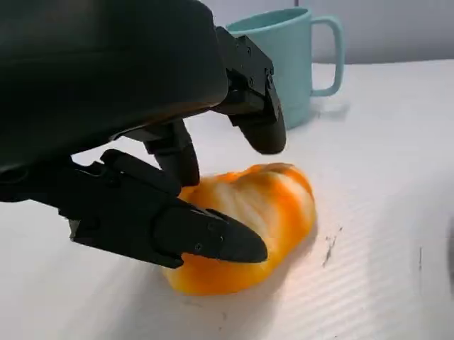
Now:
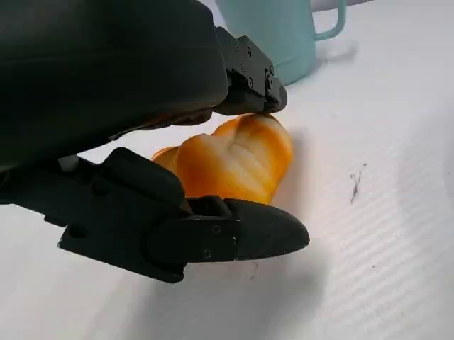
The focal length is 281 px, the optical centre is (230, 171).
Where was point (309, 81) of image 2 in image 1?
[301, 131]
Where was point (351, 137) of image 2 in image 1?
[332, 198]
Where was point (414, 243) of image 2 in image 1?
[375, 318]
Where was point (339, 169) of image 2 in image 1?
[316, 229]
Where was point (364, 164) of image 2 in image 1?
[340, 229]
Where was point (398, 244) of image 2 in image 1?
[360, 317]
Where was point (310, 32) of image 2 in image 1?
[308, 85]
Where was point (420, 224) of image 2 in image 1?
[382, 300]
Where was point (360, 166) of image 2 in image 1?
[336, 230]
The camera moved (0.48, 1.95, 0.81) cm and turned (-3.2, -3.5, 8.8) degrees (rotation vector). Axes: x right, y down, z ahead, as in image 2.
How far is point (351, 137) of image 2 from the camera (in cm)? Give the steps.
Same point in image 1: (332, 198)
Lens distortion: small
Without the rotation = (332, 198) rotated by (3.2, 3.5, -8.8) degrees = (353, 165)
Shift in y = 165 - 137 = 28 px
Pixels from centre = 165 - 171 = -6 px
Depth = (focal length · move down - pixels from centre · move ahead) / shift = (281 · 1.95 - (-6) · 0.81) / 28 = (547.95 - (-4.86)) / 28 = 552.81 / 28 = 19.7 cm
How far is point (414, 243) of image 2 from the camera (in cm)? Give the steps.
Same point in image 1: (375, 318)
Lens distortion: small
Without the rotation = (375, 318) rotated by (3.2, 3.5, -8.8) degrees = (414, 278)
Shift in y = 278 - 243 = 35 px
Pixels from centre = 278 - 171 = 107 px
Depth = (focal length · move down - pixels from centre · move ahead) / shift = (281 · 1.95 - 107 · 0.81) / 35 = (547.95 - 86.67) / 35 = 461.28 / 35 = 13.2 cm
